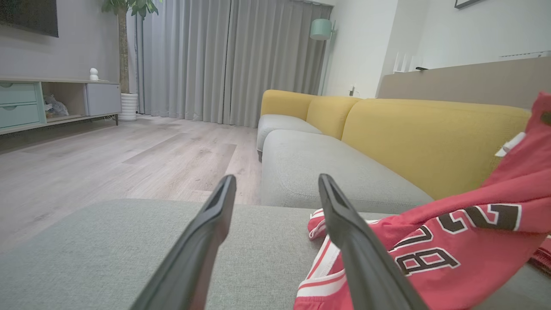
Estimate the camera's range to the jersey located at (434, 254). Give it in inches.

9.2 inches

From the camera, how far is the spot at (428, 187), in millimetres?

791 millimetres

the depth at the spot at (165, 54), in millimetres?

3203 millimetres

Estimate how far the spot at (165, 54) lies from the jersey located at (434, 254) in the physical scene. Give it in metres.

3.966 metres

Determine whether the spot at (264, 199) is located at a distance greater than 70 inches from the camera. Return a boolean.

false

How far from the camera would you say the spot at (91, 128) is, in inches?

86.8 inches

